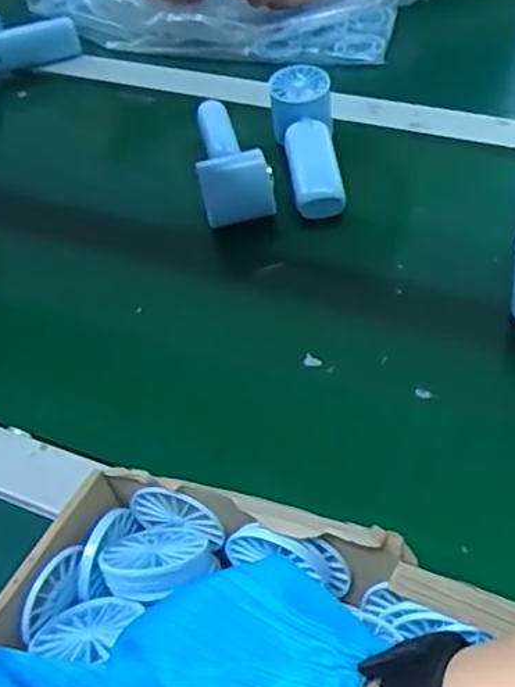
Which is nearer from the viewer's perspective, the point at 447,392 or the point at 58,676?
the point at 58,676

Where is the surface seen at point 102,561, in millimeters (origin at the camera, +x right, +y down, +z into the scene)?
(-70, 100, 369)

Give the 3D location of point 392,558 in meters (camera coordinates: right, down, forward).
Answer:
(0.061, 0.095, 0.343)

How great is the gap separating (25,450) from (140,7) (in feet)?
1.957

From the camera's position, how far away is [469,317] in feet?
1.777

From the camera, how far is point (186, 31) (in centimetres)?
86.6

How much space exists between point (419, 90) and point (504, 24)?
139 mm

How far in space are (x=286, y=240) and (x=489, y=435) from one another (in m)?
0.245

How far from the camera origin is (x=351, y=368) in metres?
0.522

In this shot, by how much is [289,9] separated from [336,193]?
36.6 cm

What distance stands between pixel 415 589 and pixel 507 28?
0.849 meters

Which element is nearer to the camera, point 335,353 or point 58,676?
point 58,676

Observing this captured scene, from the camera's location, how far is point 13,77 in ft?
2.876

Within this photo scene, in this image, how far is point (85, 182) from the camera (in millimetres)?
1365

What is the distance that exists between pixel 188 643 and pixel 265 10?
2.572ft

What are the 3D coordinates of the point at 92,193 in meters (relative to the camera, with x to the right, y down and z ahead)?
(-0.283, -0.263, 1.418)

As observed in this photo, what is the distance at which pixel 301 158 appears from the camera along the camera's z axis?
0.646m

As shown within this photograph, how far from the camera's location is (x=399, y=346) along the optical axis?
0.524 m

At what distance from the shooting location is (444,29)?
943 millimetres

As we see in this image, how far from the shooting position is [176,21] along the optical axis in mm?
848
